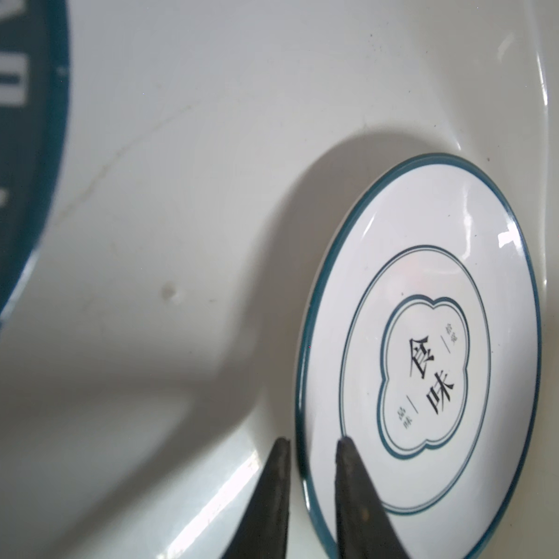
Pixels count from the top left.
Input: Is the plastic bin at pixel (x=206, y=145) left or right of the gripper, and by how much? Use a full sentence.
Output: Lining my fingers up with the plastic bin at pixel (x=206, y=145) takes a sideways move of 3.0 cm to the left.
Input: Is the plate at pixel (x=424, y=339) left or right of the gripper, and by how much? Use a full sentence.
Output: Lining my fingers up with the plate at pixel (x=424, y=339) takes a sideways move of 5.5 cm to the right.
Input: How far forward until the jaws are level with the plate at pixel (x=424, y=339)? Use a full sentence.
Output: The remaining forward travel before the fingers are even with the plate at pixel (x=424, y=339) is 5.8 cm.
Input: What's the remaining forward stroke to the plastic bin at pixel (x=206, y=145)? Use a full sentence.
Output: Measured along the approach axis, the fingertips are short of the plastic bin at pixel (x=206, y=145) by 3.8 cm.
